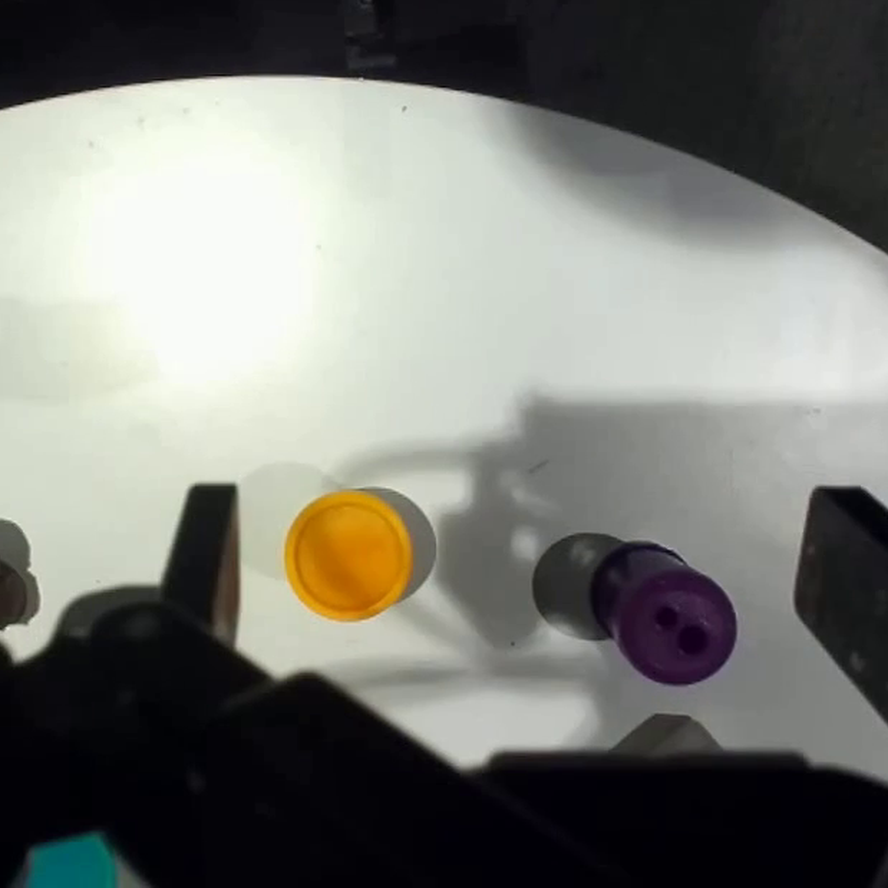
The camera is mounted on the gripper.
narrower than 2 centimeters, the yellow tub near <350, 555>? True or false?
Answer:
False.
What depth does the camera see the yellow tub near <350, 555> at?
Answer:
About 16 inches.
